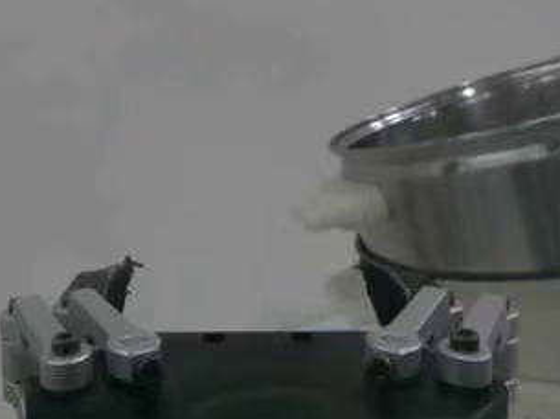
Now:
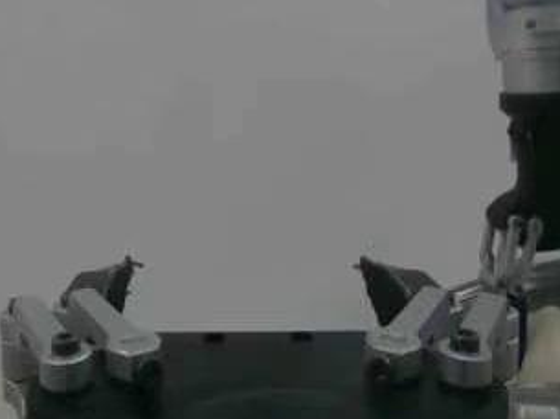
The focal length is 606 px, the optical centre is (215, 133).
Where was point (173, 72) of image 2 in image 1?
out of view
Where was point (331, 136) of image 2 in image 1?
out of view
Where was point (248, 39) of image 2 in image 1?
out of view
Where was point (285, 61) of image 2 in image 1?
out of view
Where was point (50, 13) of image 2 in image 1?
out of view
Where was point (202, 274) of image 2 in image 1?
[162, 122]
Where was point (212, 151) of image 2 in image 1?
out of view
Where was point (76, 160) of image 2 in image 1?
[23, 14]
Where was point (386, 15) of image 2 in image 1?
out of view
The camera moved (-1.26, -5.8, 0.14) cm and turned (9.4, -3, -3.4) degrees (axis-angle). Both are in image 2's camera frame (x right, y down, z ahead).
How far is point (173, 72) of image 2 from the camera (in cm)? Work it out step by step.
Same point in image 1: out of view, so can't triangulate
Estimated depth ≈ 65.3 cm
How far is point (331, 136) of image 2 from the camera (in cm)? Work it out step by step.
Same point in image 1: out of view, so can't triangulate
Estimated depth ≈ 65.7 cm
